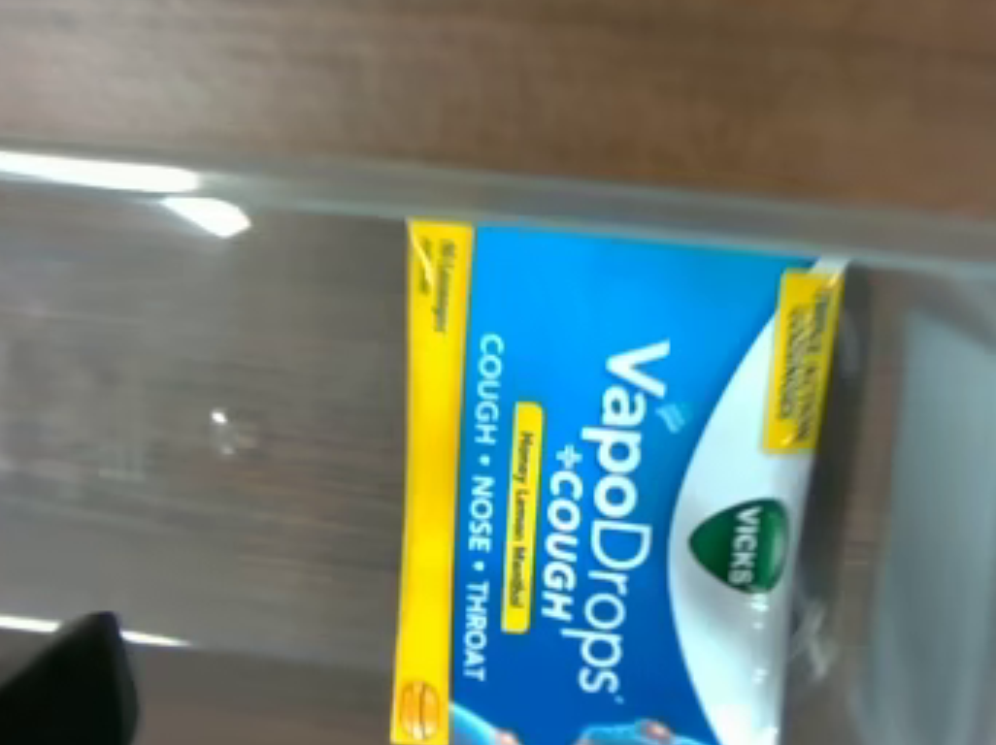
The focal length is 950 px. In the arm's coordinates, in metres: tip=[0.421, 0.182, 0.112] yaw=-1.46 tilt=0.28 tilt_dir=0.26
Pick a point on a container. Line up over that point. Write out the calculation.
Container: pixel (45, 350)
Going straight down, the gripper lands at: (628, 388)
Error right in the image ~ -0.138 m
Error up in the image ~ 0.007 m
Image right, in the arm's axes = (cos(yaw), sin(yaw)) = (cos(-1.46), sin(-1.46)) = (0.111, -0.994)
Image up, in the arm's axes = (-sin(yaw), cos(yaw)) = (0.994, 0.111)
Move = error right * image right + error up * image up = -0.138 * (0.111, -0.994) + 0.007 * (0.994, 0.111) = (-0.008, 0.138) m
Target = tip + move = (0.421, 0.182) + (-0.008, 0.138) = (0.413, 0.320) m
Length of the move = sqrt((-0.008)**2 + 0.138**2) = 0.138 m
Lined up to begin with (within 0.02 m)? 0.138 >= 0.02, so no
